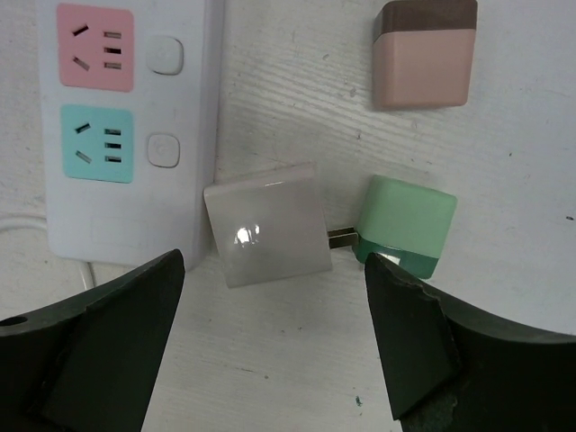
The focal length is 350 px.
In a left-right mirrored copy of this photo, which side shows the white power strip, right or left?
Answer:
right
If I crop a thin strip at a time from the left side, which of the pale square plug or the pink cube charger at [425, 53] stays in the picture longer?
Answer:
the pink cube charger
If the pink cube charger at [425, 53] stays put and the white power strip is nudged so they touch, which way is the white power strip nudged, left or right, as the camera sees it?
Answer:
right
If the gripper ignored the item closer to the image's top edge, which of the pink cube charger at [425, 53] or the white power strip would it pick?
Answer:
the white power strip
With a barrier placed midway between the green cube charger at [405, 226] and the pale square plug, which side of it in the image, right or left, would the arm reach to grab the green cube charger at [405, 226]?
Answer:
right
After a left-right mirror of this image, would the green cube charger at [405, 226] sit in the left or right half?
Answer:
left
